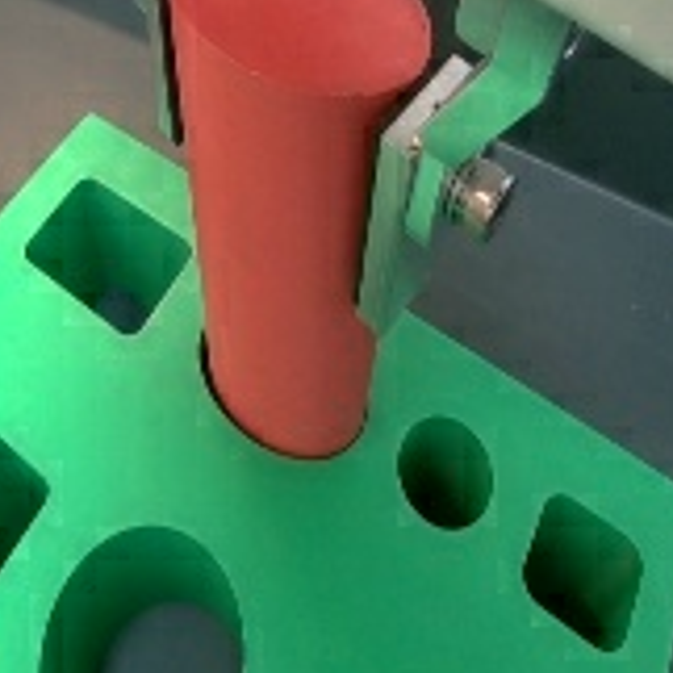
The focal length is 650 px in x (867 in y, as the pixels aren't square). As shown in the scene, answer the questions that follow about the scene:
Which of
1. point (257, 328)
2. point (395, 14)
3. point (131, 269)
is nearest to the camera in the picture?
point (395, 14)

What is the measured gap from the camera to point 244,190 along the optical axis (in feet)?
0.431

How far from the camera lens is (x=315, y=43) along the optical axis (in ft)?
0.398

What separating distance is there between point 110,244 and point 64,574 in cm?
11.5

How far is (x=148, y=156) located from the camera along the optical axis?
9.34 inches

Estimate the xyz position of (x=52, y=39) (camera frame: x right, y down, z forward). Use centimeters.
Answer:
(-15.5, -12.2, 33.8)

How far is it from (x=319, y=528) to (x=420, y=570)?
0.028 metres

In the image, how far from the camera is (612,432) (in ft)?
0.840

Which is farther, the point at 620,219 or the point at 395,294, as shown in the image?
the point at 620,219

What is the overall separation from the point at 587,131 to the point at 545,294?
0.061 metres

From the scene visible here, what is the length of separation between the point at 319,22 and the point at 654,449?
0.192m

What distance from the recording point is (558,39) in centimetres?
9.8

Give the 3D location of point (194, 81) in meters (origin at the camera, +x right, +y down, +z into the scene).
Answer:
(-0.028, -0.037, 0.125)

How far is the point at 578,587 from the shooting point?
8.13 inches

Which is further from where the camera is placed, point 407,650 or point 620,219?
point 620,219

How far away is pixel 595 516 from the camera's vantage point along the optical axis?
189 mm

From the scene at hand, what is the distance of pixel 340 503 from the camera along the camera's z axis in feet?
0.602

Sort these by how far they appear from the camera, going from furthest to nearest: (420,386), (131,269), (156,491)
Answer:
(131,269) > (420,386) > (156,491)

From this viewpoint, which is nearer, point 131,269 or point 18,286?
point 18,286

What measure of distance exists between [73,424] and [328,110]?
11.6 centimetres

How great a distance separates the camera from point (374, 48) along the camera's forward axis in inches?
4.88

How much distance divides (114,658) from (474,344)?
0.526 feet

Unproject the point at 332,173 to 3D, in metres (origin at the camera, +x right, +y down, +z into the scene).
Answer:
(-0.001, -0.024, 0.126)
